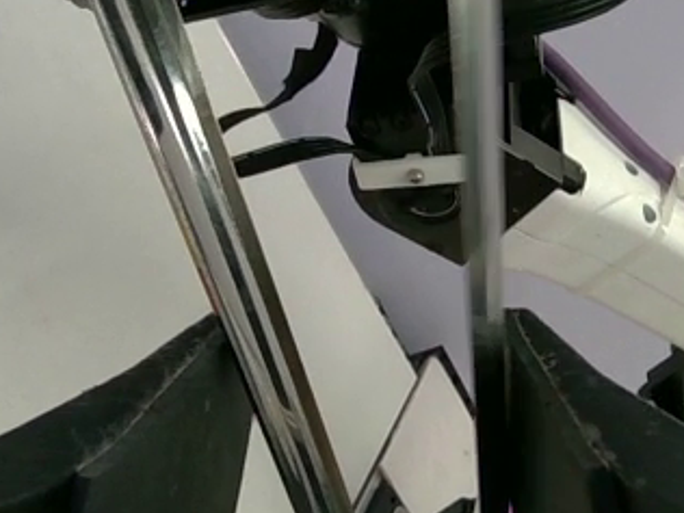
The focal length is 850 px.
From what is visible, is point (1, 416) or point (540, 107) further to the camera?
point (1, 416)

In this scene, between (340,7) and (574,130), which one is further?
(574,130)

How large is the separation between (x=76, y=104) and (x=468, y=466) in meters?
0.540

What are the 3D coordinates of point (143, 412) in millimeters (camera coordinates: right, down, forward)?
(-22, 17, 97)

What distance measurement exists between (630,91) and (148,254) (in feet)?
1.388

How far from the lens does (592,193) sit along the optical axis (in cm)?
28.8

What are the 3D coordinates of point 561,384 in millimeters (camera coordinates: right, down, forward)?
(27, 16, 103)

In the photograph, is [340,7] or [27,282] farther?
[27,282]

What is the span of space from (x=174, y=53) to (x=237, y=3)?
0.071 m

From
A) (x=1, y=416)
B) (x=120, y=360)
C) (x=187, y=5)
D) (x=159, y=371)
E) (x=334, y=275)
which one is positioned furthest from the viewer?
(x=334, y=275)

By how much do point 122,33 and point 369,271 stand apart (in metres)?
0.798

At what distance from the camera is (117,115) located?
624 millimetres

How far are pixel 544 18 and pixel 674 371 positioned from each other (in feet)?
0.916

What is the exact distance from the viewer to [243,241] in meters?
0.108

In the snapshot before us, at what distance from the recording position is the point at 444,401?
0.893m

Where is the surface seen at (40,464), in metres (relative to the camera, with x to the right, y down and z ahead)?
(-0.028, 0.019, 0.081)

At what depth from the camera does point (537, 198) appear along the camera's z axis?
283mm

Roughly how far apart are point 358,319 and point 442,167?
1.817 feet

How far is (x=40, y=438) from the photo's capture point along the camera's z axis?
0.295 feet

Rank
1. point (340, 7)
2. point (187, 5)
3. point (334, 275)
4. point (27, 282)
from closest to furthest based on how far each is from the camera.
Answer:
point (187, 5) < point (340, 7) < point (27, 282) < point (334, 275)

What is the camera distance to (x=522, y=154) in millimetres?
270

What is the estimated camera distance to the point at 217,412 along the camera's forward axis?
12.1cm

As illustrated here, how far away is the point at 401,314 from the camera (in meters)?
0.910
